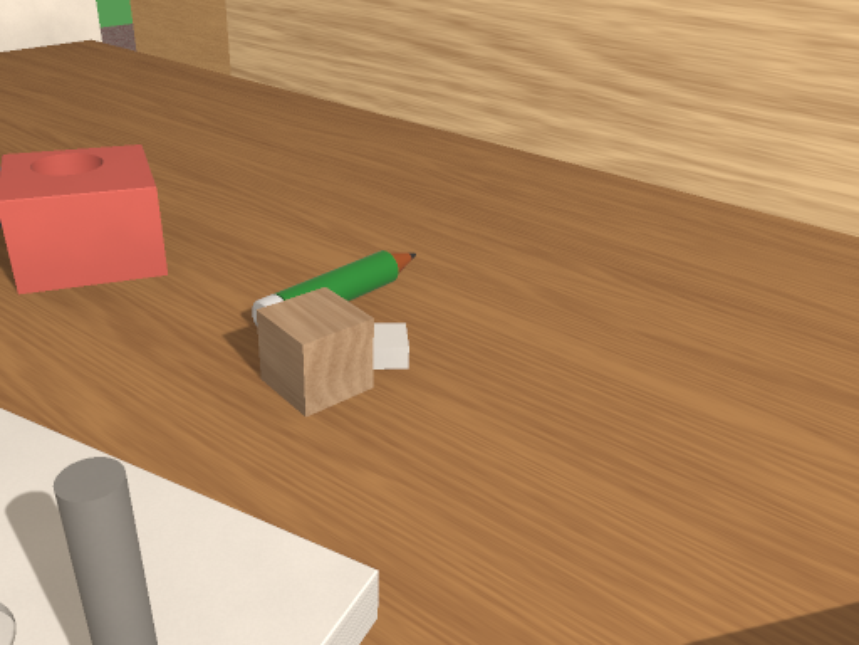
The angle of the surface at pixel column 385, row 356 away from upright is 2°.
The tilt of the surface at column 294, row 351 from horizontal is 89°.
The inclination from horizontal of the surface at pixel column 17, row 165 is 0°.
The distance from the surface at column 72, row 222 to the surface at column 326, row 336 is 5.8 inches.
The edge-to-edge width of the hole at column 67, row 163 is 1.3 inches.
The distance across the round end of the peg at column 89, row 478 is 0.4 inches.
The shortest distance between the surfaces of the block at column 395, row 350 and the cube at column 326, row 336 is 0.2 inches.
